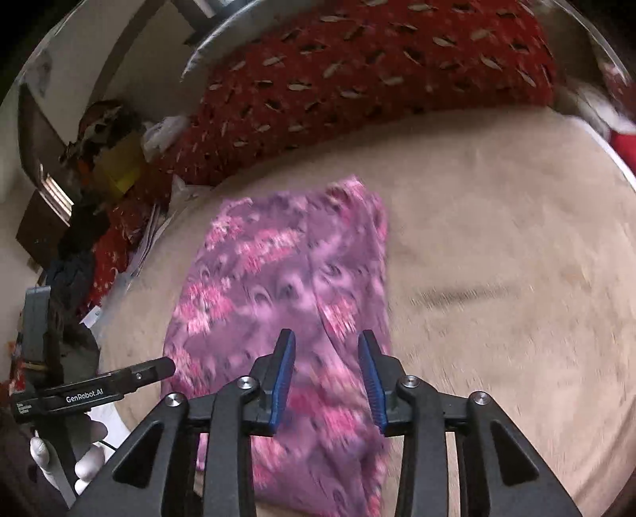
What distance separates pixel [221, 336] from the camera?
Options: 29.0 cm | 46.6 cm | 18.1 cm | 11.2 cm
18.1 cm

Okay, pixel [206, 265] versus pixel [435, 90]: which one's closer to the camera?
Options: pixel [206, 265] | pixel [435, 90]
pixel [206, 265]

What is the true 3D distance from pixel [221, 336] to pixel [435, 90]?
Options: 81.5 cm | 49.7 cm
49.7 cm

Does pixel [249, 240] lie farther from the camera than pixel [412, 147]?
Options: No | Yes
No

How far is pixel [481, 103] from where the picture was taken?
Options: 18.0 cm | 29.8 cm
29.8 cm

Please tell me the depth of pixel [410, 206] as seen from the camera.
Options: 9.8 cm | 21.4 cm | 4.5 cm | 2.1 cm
21.4 cm

